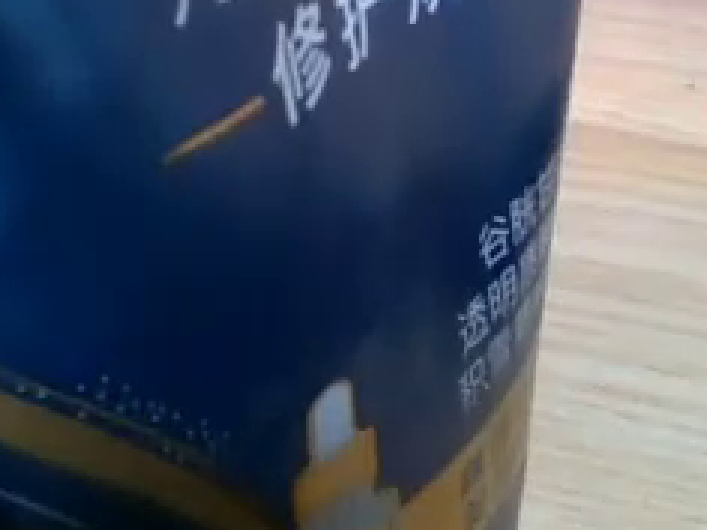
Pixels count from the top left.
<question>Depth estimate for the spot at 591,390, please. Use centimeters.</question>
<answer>roughly 20.5 centimeters</answer>
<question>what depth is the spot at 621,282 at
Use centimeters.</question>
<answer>roughly 22.8 centimeters</answer>
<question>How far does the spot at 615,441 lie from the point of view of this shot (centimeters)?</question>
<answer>roughly 19.7 centimeters</answer>
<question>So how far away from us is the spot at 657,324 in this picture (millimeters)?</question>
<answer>roughly 219 millimeters</answer>
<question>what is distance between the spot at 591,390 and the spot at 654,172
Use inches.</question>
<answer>roughly 3.1 inches</answer>
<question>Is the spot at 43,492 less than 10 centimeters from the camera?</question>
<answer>yes</answer>
